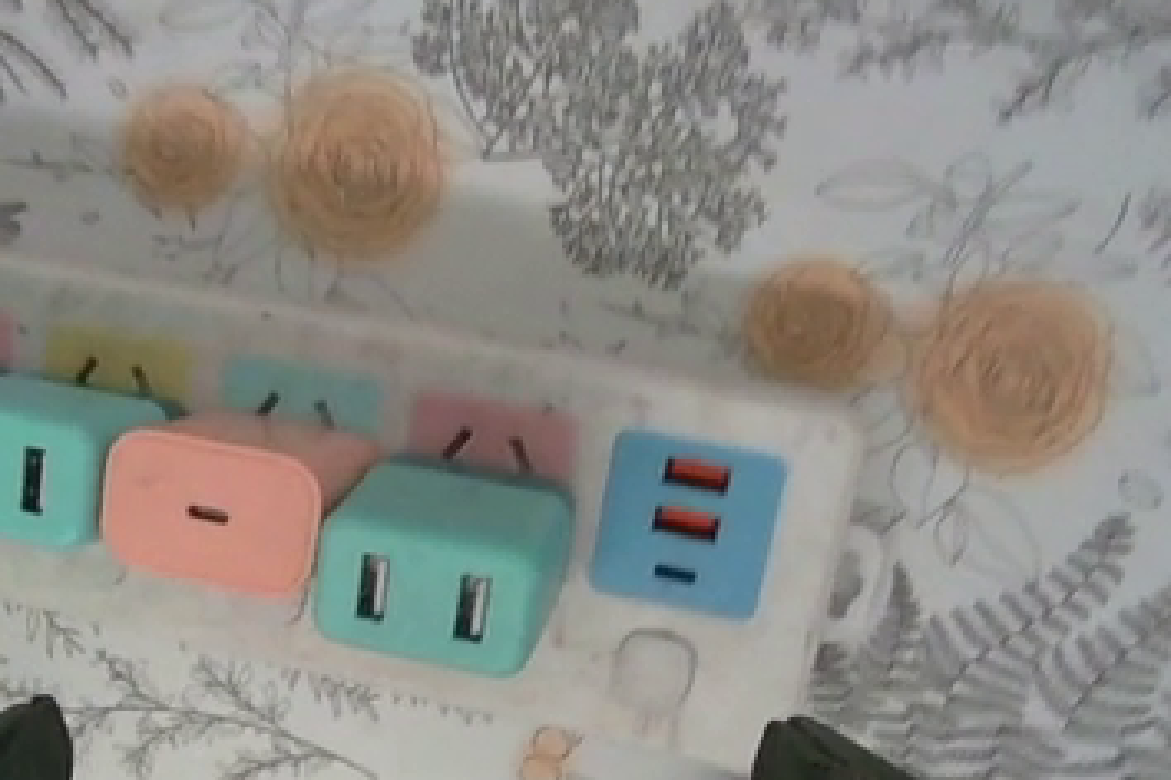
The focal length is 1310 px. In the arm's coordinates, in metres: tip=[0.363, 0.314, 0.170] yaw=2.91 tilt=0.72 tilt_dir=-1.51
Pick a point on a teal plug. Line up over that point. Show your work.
Teal plug: pixel (441, 560)
Where the gripper would land: (527, 603)
Error right in the picture ≈ -0.015 m
Error up in the picture ≈ 0.007 m
Picture right, in the arm's axes = (cos(yaw), sin(yaw)) = (cos(2.91), sin(2.91)) = (-0.973, 0.230)
Picture up, in the arm's axes = (-sin(yaw), cos(yaw)) = (-0.230, -0.973)
Move = error right × picture right + error up × picture up = -0.015 × (-0.973, 0.230) + 0.007 × (-0.230, -0.973) = (0.013, -0.010) m
New position = tip + move = (0.363, 0.314) + (0.013, -0.010) = (0.376, 0.304) m
Length of the move = √(0.013² + (-0.010)²) = 0.016 m
Lined up already (within 0.02 m)? 0.016 < 0.02, so yes
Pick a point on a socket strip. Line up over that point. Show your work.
Socket strip: pixel (693, 685)
Where the gripper would land: (527, 603)
Error right in the picture ≈ 0.027 m
Error up in the picture ≈ -0.026 m
Picture right, in the arm's axes = (cos(yaw), sin(yaw)) = (cos(2.91), sin(2.91)) = (-0.973, 0.230)
Picture up, in the arm's axes = (-sin(yaw), cos(yaw)) = (-0.230, -0.973)
Move = error right × picture right + error up × picture up = 0.027 × (-0.973, 0.230) + (-0.026) × (-0.230, -0.973) = (-0.020, 0.032) m
New position = tip + move = (0.363, 0.314) + (-0.020, 0.032) = (0.343, 0.346) m
Length of the move = √((-0.020)² + 0.032²) = 0.038 m
Lined up already (within 0.02 m)? 0.038 ≥ 0.02, so no
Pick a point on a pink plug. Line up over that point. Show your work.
Pink plug: pixel (213, 497)
Where the gripper would land: (527, 603)
Error right in the picture ≈ -0.058 m
Error up in the picture ≈ 0.016 m
Picture right, in the arm's axes = (cos(yaw), sin(yaw)) = (cos(2.91), sin(2.91)) = (-0.973, 0.230)
Picture up, in the arm's axes = (-sin(yaw), cos(yaw)) = (-0.230, -0.973)
Move = error right × picture right + error up × picture up = -0.058 × (-0.973, 0.230) + 0.016 × (-0.230, -0.973) = (0.053, -0.029) m
New position = tip + move = (0.363, 0.314) + (0.053, -0.029) = (0.416, 0.285) m
Length of the move = √(0.053² + (-0.029)²) = 0.060 m
Lined up already (within 0.02 m)? 0.060 ≥ 0.02, so no
